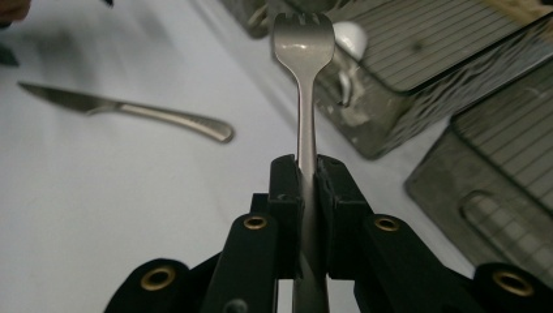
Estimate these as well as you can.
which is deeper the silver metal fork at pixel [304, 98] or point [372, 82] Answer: point [372, 82]
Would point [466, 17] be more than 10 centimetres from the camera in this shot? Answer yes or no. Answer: yes
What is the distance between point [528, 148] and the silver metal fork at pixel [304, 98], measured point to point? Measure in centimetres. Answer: approximately 21.7 centimetres
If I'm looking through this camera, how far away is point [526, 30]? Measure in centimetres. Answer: approximately 17.7 centimetres
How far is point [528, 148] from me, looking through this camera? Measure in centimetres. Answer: approximately 21.8 centimetres
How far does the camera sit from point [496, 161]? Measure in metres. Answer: approximately 0.214 metres
